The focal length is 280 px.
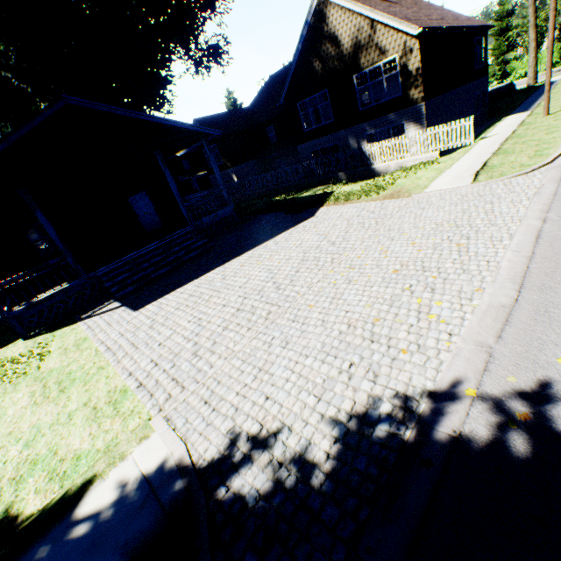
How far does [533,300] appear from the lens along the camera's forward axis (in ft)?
13.1

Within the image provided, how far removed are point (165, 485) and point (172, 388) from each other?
181 centimetres

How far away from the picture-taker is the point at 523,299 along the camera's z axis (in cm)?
406

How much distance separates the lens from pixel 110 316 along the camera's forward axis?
9.20 metres

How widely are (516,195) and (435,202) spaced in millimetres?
1949

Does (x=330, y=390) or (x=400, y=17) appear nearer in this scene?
(x=330, y=390)

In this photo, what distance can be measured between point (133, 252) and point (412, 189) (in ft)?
39.4

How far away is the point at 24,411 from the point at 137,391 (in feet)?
9.39

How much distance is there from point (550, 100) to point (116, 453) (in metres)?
27.1

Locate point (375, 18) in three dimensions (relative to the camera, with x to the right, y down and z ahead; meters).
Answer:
(5.29, -14.55, 15.59)

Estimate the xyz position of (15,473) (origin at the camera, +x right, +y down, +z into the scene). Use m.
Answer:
(-4.11, 2.99, 4.34)

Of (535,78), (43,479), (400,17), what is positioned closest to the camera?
(43,479)

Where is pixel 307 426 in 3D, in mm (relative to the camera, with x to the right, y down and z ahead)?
(321, 1755, 3373)

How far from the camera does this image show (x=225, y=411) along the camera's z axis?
398 centimetres

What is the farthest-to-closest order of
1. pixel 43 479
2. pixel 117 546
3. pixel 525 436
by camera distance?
pixel 43 479
pixel 117 546
pixel 525 436

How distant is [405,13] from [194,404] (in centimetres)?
2386

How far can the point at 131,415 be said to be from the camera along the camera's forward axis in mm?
4641

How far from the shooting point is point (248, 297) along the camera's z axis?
279 inches

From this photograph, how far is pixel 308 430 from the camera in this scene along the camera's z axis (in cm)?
332

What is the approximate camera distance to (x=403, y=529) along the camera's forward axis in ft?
7.57

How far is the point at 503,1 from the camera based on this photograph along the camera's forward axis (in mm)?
39344

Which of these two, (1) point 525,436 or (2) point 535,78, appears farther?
(2) point 535,78

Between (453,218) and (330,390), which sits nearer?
(330,390)
